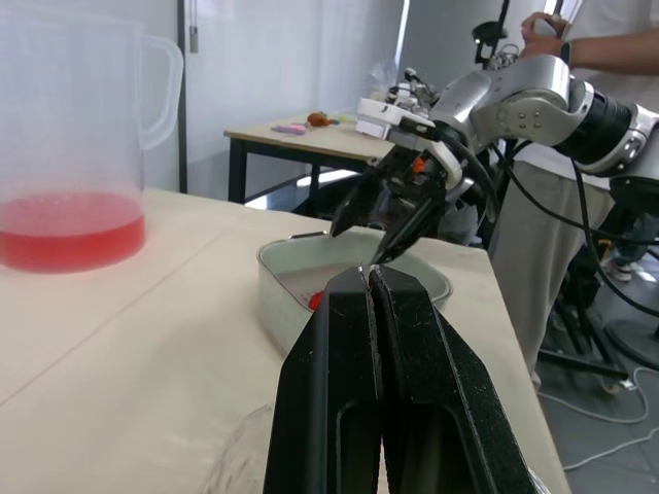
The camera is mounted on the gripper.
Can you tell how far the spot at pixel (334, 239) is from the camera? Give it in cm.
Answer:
42.0
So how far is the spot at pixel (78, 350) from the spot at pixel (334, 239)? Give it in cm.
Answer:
25.1
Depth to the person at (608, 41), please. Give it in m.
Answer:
0.820
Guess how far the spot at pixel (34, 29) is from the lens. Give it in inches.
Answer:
14.4
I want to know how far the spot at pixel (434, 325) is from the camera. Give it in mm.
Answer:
68
